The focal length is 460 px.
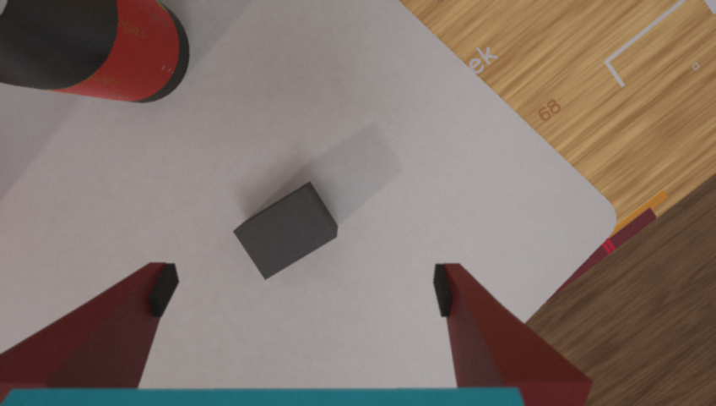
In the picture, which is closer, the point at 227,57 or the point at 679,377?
the point at 227,57

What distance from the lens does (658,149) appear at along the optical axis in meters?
0.242

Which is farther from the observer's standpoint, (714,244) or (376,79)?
(714,244)

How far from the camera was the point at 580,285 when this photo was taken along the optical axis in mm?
722

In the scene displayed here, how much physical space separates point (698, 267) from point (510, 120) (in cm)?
51.2

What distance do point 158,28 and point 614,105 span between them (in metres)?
0.221

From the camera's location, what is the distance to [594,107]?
0.780ft

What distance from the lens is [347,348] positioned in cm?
25.4

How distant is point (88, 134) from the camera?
0.234 m

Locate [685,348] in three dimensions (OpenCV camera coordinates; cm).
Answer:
(35.8, 15.8, 50.3)

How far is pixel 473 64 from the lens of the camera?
233mm

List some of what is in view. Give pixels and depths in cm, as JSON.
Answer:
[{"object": "block", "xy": [287, 230], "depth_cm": 21.7}, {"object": "bottle", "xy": [93, 47], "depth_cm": 14.9}]

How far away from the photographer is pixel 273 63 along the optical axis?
0.231 meters

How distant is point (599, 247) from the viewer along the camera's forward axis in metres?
0.249

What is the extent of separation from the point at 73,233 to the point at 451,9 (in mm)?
226

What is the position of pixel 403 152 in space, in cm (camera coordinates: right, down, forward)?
(2.3, -2.6, 23.9)

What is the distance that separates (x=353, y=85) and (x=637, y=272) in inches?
23.74

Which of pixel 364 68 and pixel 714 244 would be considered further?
pixel 714 244
